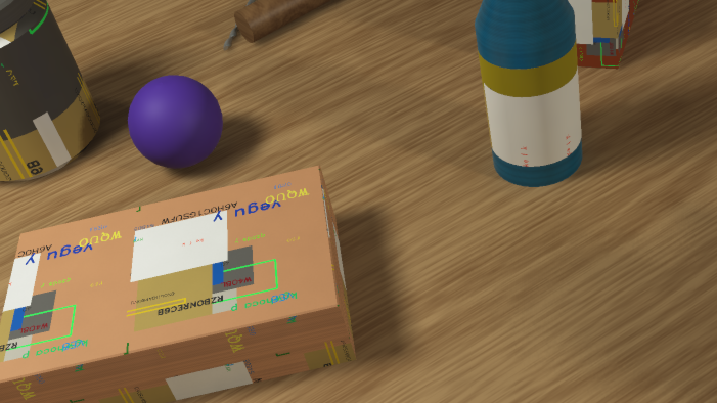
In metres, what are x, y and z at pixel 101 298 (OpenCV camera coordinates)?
(-0.124, 0.047, 0.469)

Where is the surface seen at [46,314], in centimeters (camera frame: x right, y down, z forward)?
(-15.0, 5.5, 46.8)

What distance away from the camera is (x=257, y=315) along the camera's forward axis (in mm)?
439

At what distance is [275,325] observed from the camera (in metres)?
0.44

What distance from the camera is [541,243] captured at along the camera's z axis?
49.3 centimetres

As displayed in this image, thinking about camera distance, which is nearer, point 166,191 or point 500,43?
point 500,43

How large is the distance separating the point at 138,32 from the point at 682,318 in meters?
0.48

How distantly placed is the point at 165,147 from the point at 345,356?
18.7cm

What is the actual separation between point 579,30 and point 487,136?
0.09 m

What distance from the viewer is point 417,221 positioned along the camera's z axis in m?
0.53

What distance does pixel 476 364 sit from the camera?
0.44m

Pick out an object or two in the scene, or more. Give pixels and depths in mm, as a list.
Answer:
- box [172,302]: 457 mm
- bottle [529,71]: 475 mm
- jar [5,74]: 573 mm
- ball [175,122]: 564 mm

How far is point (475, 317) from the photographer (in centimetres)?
46.6

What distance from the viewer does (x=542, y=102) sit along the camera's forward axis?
488 mm

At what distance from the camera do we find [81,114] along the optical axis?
2.049ft

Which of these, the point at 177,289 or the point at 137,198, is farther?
the point at 137,198

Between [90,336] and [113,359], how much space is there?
19 mm

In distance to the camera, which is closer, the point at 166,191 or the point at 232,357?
the point at 232,357
